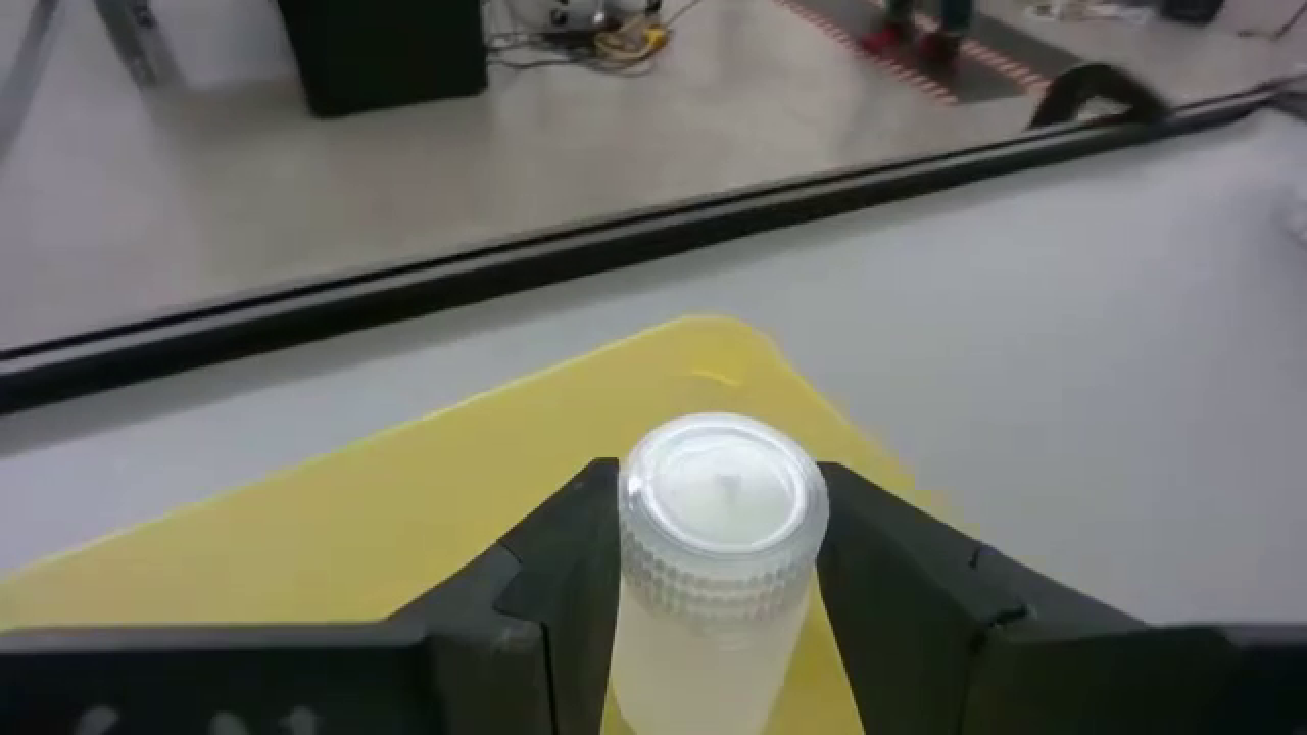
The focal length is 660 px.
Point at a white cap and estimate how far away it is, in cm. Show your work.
Pixel: (723, 511)
Opposite edges: (723, 413), (723, 621)
Size in pixels = 621 − 413 = 208 px
Actual size ≈ 3.2 cm
Distance from the camera = focal length × actual size / size in pixels = 660 × 3.2 / 208 = 10.2 cm
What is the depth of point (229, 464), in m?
0.21
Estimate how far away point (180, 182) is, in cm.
178.7
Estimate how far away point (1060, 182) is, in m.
0.40
